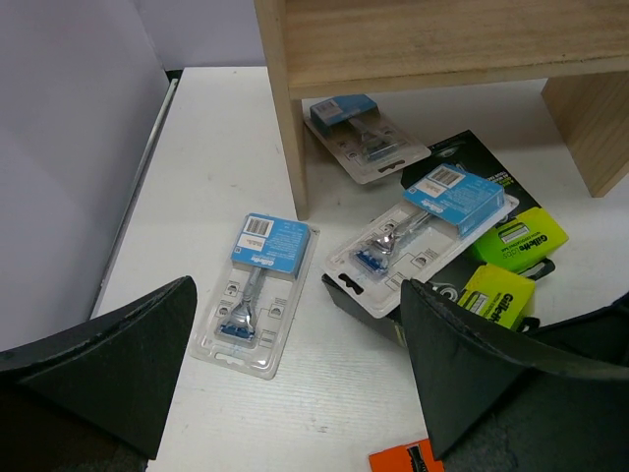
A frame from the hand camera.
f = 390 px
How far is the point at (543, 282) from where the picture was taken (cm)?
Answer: roughly 44.8 cm
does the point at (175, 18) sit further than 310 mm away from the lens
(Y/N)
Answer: Y
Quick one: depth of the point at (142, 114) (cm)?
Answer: roughly 63.1 cm
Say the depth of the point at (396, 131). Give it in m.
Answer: roughly 0.515 m
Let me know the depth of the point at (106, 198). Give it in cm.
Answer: roughly 54.7 cm
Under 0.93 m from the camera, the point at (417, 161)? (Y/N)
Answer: Y
